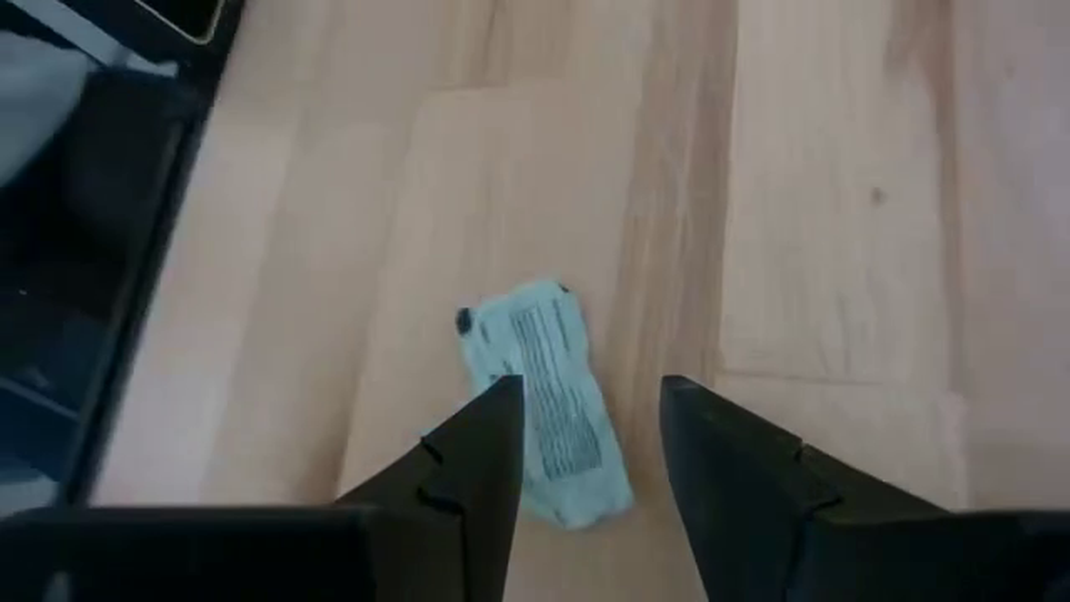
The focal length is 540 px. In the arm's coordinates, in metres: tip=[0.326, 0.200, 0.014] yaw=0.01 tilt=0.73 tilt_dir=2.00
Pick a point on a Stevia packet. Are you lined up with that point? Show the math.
Stevia packet: at (547, 397)
Where the gripper would land if lowered vertically: (609, 405)
Gap right in the picture ≈ -0.015 m
Gap up in the picture ≈ 0.003 m
Picture right, in the arm's axes = (cos(yaw), sin(yaw)) = (cos(0.01), sin(0.01)) = (1.000, 0.010)
Picture up, in the arm's axes = (-sin(yaw), cos(yaw)) = (-0.010, 1.000)
Move = gap right × picture right + gap up × picture up = -0.015 × (1.000, 0.010) + 0.003 × (-0.010, 1.000) = (-0.015, 0.003) m
New position = tip + move = (0.326, 0.200) + (-0.015, 0.003) = (0.311, 0.203) m
Length of the move = √((-0.015)² + 0.003²) = 0.015 m
Lined up (within 0.02 m)? 0.015 < 0.02, so yes
